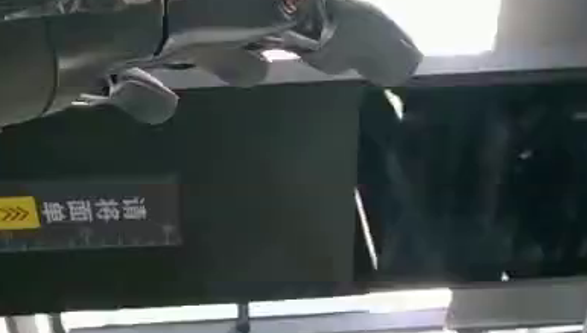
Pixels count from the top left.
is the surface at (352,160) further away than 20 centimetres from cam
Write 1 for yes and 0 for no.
1
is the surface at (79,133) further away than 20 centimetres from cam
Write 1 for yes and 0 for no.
1
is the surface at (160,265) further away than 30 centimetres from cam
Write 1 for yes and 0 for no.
1
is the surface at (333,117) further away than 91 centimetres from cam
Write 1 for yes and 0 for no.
0
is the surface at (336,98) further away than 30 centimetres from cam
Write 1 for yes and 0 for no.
1
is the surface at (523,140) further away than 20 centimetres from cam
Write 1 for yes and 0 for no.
1
